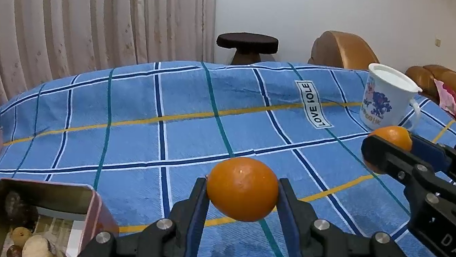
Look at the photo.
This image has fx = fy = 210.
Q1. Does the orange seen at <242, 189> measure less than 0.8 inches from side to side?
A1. nope

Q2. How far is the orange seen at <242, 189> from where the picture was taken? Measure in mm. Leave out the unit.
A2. 100

